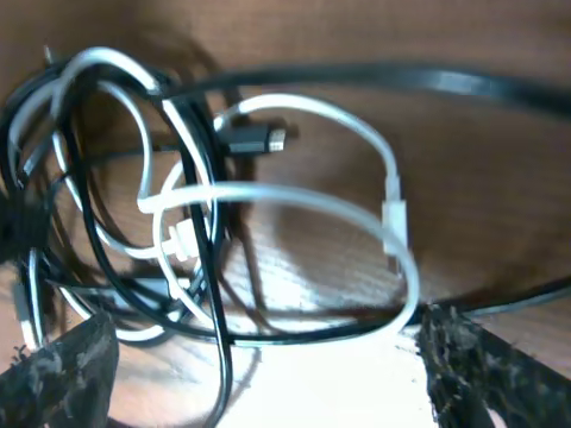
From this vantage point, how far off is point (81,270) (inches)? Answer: roughly 7.1 inches
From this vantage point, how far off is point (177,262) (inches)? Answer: roughly 6.3 inches
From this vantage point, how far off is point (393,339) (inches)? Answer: roughly 5.2 inches
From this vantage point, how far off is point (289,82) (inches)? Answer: roughly 5.5 inches
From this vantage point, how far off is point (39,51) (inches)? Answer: roughly 7.2 inches
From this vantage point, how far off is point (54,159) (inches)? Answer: roughly 7.2 inches
